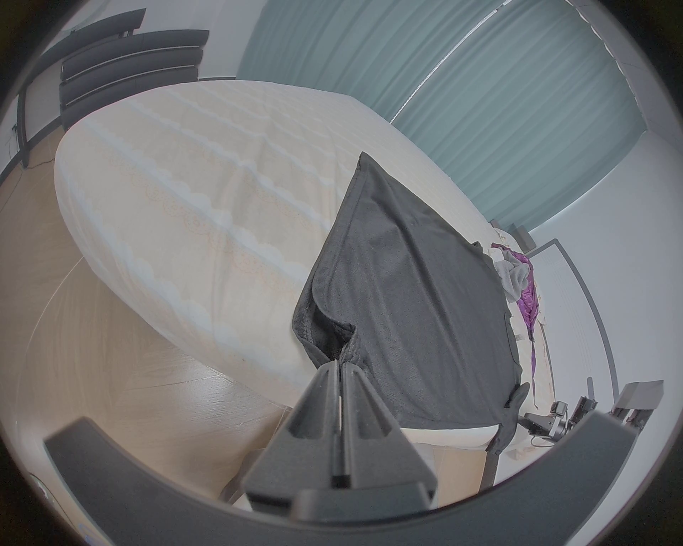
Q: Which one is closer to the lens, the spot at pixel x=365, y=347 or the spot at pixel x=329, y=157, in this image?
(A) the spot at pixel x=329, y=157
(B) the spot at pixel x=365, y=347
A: B
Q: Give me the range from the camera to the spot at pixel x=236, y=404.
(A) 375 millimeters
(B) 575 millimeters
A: A
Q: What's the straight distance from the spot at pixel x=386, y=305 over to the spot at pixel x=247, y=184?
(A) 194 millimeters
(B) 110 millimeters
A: A
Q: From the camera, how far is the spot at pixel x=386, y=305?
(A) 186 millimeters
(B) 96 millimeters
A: A
